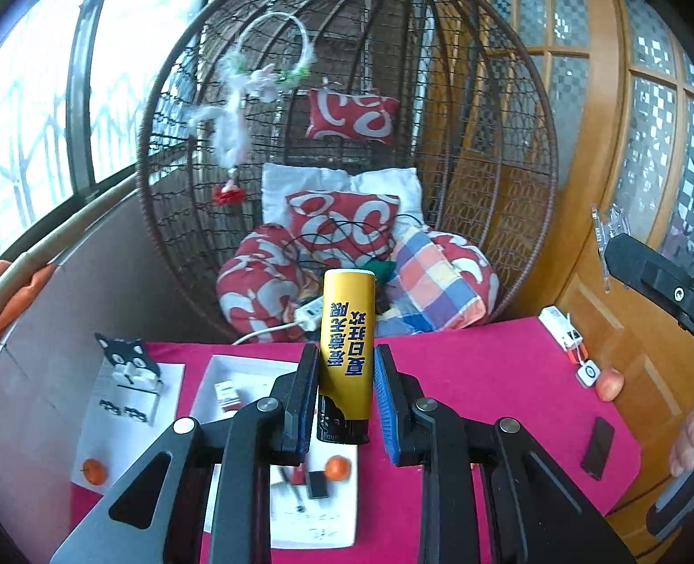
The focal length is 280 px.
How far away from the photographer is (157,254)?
40.9 cm

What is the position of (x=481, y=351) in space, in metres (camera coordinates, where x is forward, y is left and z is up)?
(0.563, -0.307, -0.158)

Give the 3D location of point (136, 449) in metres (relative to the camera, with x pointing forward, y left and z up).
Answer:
(0.284, 0.340, -0.269)

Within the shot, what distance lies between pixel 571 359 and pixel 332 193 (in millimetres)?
886

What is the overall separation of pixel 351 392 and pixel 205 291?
523mm

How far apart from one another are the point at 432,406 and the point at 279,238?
73.8 centimetres

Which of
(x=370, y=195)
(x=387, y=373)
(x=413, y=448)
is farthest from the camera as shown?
(x=370, y=195)

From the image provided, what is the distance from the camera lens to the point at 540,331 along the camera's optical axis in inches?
24.67

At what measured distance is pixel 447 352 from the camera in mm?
560

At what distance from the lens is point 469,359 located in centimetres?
54.3

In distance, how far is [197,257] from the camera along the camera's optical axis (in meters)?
0.56

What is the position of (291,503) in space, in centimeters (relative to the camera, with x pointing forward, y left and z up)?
(28.8, 7.6, -31.0)

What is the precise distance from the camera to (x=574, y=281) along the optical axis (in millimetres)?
598

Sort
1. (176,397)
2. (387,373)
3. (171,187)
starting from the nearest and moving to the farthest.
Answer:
(387,373), (176,397), (171,187)

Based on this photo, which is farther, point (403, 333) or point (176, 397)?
point (403, 333)

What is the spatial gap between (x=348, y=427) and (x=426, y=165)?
3.296ft

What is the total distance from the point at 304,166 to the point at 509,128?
0.71 m

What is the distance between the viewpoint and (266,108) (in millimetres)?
725

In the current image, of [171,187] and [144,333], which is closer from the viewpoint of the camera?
[171,187]

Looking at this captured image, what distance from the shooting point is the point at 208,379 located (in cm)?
40.3

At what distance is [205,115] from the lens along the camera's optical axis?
0.47 meters

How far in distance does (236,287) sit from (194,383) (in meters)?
0.21

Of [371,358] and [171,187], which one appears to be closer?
[371,358]
